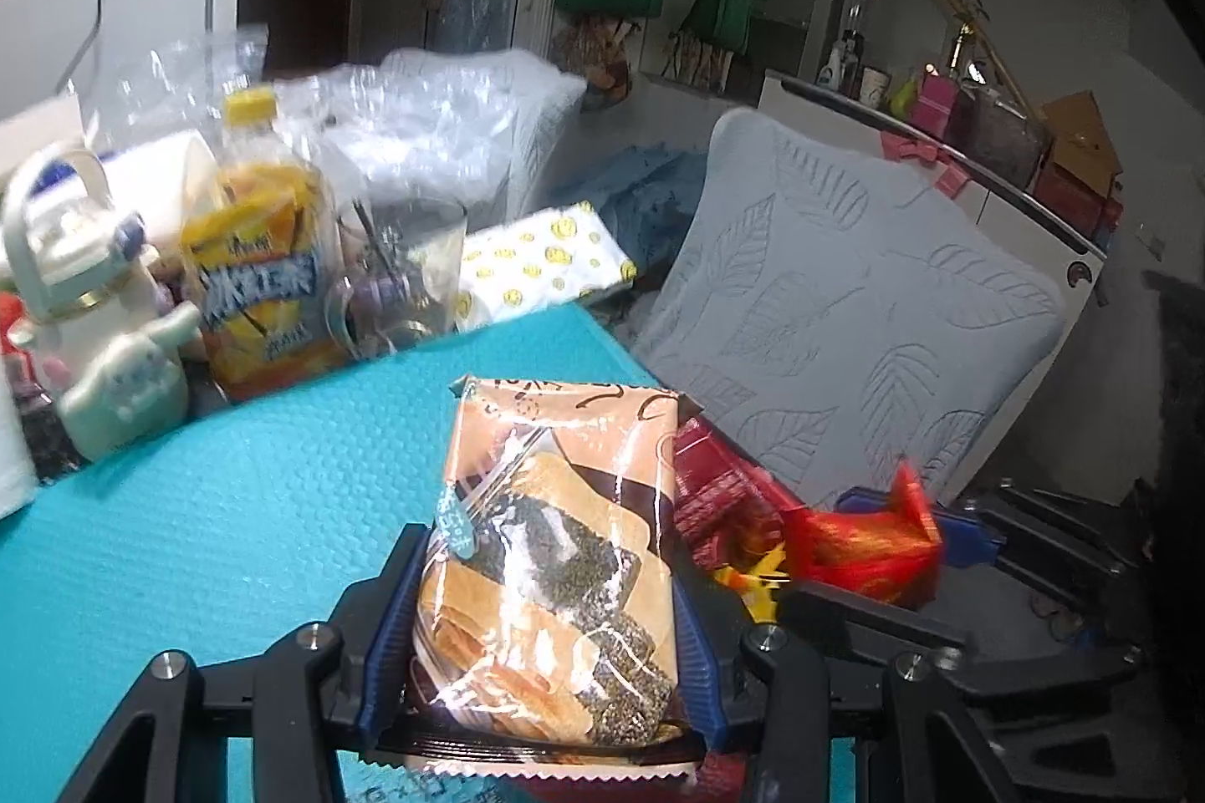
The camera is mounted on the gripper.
| the snack @ [545, 597] breadth | 49 mm. |
| the snack @ [545, 597] z distance from camera | 95 mm. |
